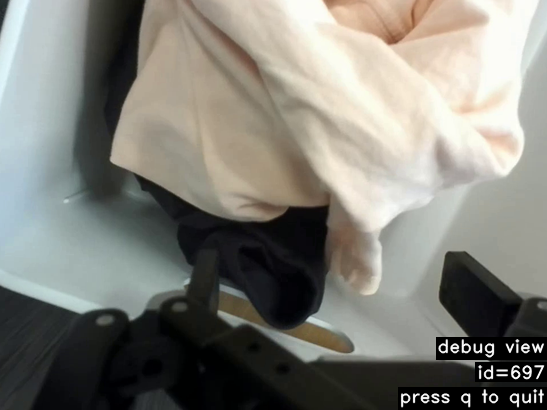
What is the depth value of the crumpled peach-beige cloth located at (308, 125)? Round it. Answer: 15 centimeters
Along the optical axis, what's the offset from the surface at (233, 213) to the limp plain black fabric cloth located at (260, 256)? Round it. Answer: 3 centimeters
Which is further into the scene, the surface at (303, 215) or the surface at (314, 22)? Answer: The surface at (303, 215)
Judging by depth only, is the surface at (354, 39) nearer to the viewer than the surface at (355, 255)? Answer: Yes
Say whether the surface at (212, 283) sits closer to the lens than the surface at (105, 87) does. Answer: Yes
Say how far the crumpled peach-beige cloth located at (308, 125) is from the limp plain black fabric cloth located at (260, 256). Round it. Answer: 9 centimeters
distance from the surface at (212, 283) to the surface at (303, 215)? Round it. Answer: 10 centimeters
